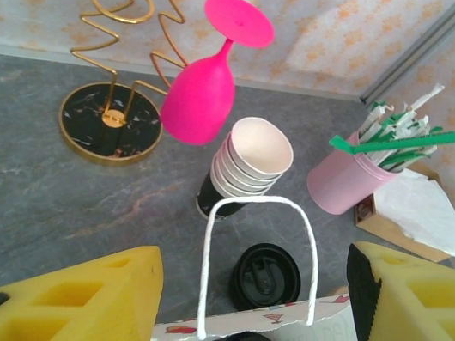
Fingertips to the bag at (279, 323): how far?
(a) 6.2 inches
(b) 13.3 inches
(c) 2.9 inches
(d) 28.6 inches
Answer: a
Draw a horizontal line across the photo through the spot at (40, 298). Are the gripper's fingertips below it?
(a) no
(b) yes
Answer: a
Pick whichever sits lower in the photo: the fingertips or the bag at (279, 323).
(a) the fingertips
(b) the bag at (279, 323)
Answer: b
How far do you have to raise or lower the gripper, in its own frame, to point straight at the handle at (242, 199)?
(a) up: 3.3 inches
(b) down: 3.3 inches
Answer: b
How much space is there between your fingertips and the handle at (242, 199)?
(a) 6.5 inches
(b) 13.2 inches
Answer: a
